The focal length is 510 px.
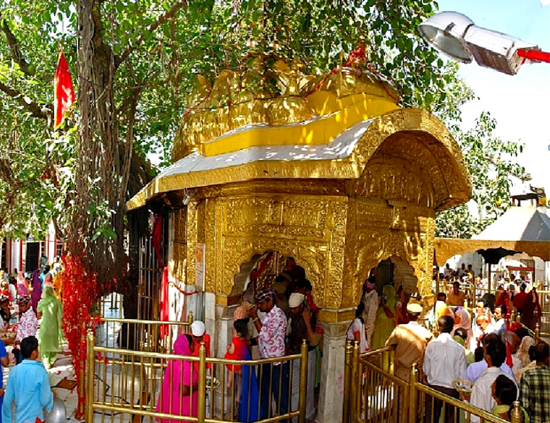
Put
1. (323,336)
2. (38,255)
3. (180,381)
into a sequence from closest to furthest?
(180,381)
(323,336)
(38,255)

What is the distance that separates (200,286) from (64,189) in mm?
2731

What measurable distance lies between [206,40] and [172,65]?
28.0 inches

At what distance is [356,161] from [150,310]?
5777mm

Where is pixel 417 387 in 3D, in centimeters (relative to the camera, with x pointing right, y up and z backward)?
(125, -154, -450)

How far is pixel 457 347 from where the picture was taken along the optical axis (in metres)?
5.76

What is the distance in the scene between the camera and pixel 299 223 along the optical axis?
6.10 metres

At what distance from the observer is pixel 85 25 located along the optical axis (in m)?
7.83

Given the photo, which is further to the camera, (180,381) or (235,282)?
(235,282)

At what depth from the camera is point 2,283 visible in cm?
1498

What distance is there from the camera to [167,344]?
325 inches

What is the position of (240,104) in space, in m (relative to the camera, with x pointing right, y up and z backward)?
(-0.47, 1.46, -7.01)

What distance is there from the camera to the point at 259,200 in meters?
6.32

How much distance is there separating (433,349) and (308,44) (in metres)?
5.96

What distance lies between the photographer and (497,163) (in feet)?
55.0

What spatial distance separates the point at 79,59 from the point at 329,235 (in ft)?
16.0

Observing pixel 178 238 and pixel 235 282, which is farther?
pixel 178 238

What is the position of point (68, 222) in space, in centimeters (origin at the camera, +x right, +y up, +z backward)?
(-312, -17, -779)

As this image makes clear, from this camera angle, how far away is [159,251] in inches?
364

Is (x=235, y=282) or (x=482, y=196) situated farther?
(x=482, y=196)

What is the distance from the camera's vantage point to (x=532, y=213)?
11.2 m

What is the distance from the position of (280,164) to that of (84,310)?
377 cm

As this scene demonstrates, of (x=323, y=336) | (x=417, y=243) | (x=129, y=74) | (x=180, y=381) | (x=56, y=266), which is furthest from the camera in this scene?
(x=56, y=266)
